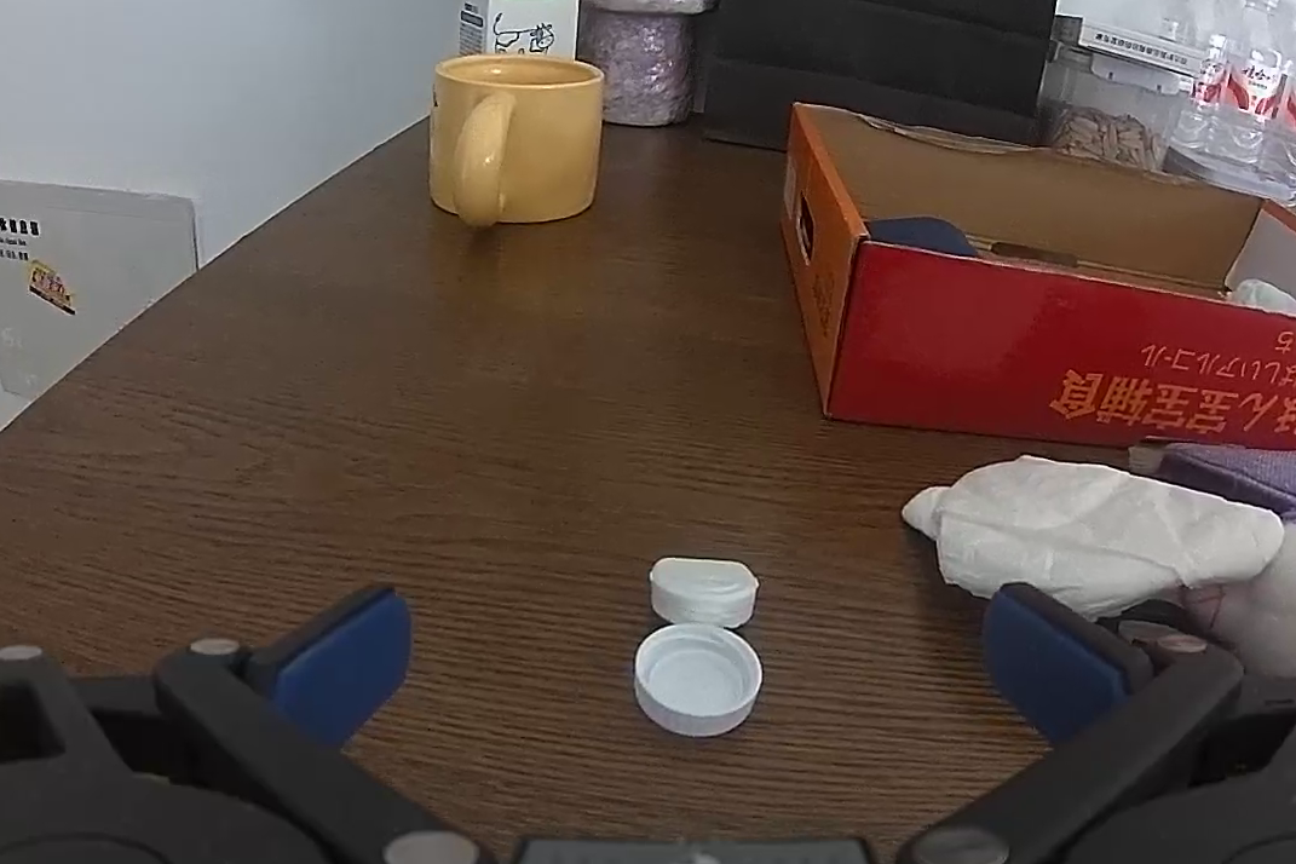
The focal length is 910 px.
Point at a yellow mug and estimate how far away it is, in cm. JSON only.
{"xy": [512, 126], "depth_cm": 44.2}
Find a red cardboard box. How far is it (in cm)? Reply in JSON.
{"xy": [1090, 322], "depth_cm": 30.6}
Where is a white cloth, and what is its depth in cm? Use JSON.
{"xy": [1104, 541], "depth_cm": 22.7}
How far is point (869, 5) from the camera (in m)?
0.633
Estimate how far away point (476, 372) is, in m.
0.335
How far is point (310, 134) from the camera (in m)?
0.831
